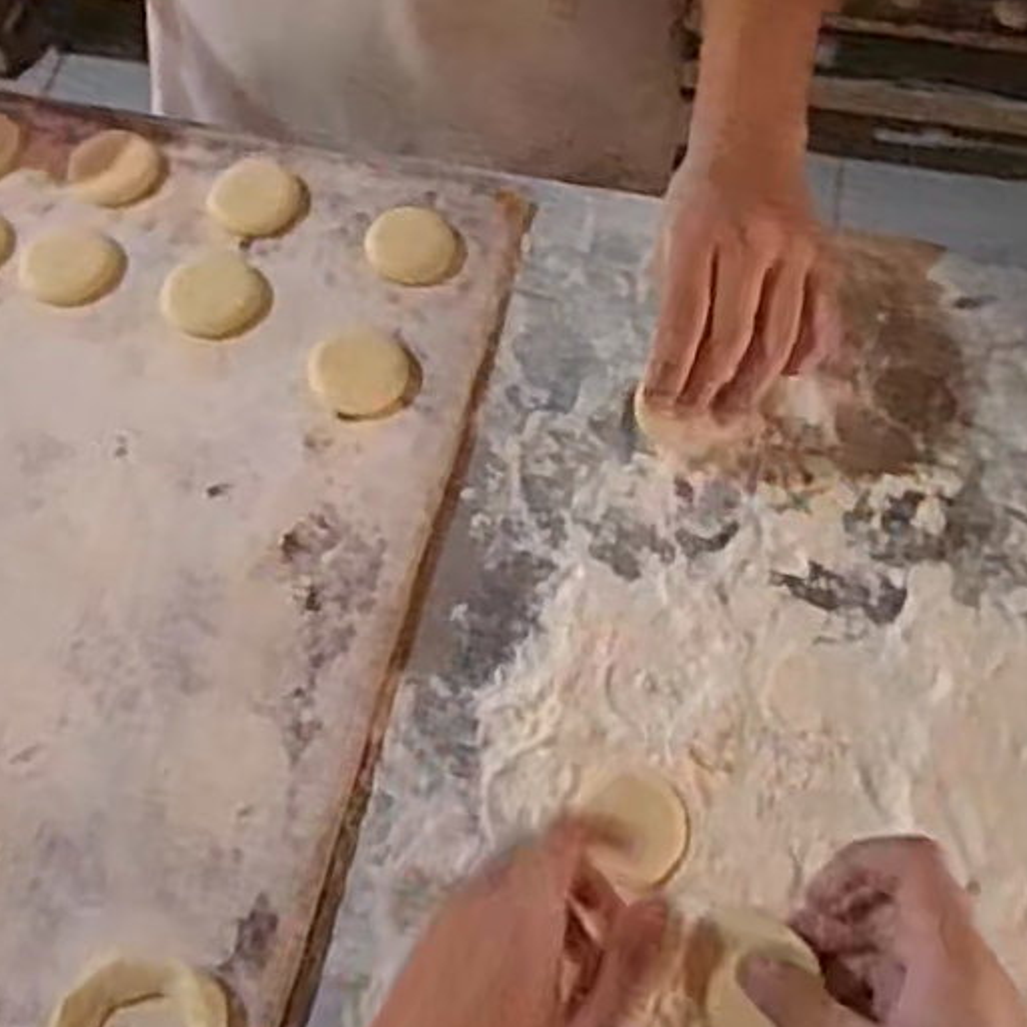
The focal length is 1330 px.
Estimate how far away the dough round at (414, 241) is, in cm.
72.3
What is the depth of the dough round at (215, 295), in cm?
71.5
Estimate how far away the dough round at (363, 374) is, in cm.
67.6
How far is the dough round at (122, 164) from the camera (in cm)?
75.0
